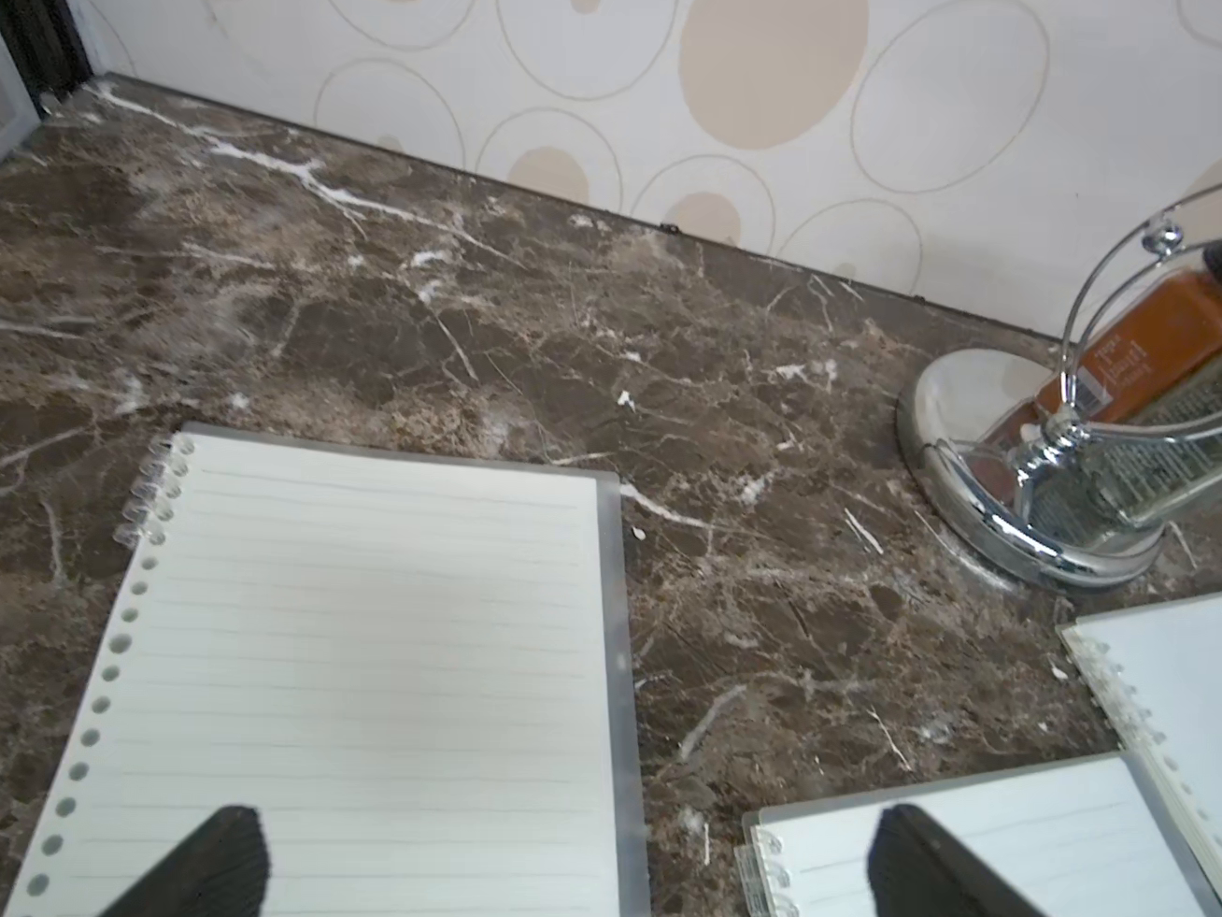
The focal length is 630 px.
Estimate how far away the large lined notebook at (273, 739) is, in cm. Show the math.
True size ≈ 18.9 cm
Opposite edges: (75, 722), (637, 772)
Size in the image = √((637 − 75)² + (772 − 722)²) = 564 px
Distance = focal length × true size ÷ size in the image = 630 × 18.9 ÷ 564 = 21.1 cm
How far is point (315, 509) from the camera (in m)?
0.260
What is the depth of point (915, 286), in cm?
46.5
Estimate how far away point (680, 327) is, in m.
0.367
